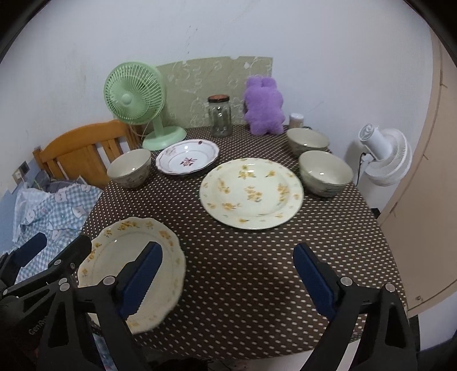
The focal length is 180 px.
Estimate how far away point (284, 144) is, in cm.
53.4
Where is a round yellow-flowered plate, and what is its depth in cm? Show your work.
Location: (251, 194)
Opposite edges: (199, 190), (303, 197)
Size in pixels = √((303 − 199)² + (197 − 190)²) = 104 px
Actual size ≈ 20.6 cm
Depth = focal length × actual size / size in pixels = 180 × 20.6 / 104 = 35.7 cm
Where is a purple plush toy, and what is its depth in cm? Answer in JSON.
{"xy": [264, 107], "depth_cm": 52.7}
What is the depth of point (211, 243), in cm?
30.0
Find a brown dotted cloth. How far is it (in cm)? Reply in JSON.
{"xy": [243, 257], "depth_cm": 27.8}
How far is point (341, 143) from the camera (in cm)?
71.2
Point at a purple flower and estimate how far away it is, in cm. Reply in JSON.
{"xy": [188, 162], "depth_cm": 47.6}
